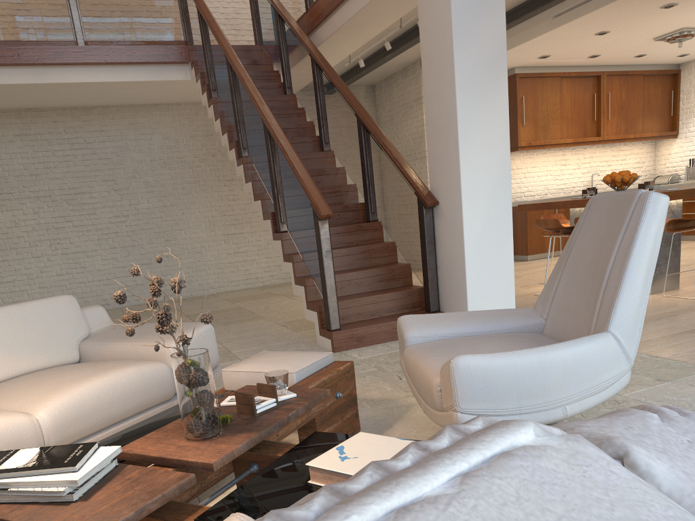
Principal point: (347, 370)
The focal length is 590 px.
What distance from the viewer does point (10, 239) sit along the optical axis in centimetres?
831

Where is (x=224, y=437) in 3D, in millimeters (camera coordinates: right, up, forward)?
(-390, -211, 1881)

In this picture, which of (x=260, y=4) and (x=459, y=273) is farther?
(x=260, y=4)

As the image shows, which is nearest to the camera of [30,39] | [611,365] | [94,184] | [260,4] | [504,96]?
[611,365]

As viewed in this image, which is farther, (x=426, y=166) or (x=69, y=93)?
(x=426, y=166)

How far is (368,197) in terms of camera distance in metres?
5.56

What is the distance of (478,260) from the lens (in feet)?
14.8

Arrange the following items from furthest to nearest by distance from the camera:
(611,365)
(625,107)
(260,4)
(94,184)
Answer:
(625,107), (94,184), (260,4), (611,365)

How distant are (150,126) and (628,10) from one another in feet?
21.0

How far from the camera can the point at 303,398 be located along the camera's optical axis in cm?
219

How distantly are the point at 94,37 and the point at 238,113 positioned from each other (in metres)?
2.62

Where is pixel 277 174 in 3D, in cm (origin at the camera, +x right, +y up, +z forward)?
(-61, 171, 517)

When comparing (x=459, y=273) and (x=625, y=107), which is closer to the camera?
(x=459, y=273)

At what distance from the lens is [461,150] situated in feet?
14.0

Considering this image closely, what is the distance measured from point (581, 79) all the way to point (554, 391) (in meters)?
8.98

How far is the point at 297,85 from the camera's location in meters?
6.75

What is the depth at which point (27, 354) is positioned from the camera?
121 inches

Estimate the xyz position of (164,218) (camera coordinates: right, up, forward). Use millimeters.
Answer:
(-2794, 2323, 9039)

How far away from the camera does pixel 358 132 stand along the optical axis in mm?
5482

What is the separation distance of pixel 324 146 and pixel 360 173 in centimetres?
88

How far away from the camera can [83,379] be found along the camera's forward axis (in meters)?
2.66

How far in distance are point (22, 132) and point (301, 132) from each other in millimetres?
4269

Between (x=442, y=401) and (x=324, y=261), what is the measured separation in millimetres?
2548
